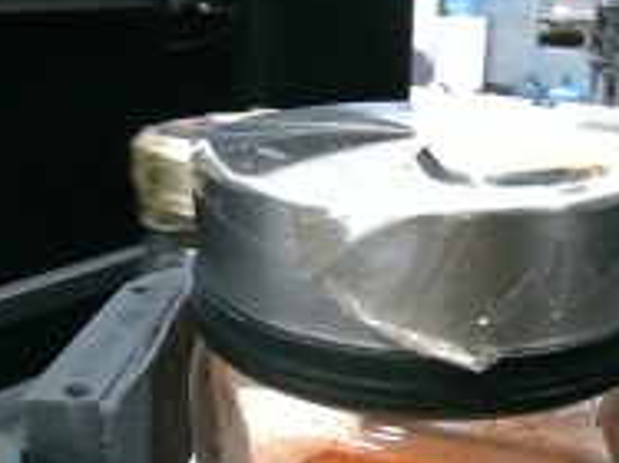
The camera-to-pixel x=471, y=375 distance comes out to 6.8 centimeters.
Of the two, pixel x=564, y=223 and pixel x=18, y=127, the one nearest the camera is pixel x=564, y=223.
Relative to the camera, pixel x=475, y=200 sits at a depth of 6.7 centimeters.
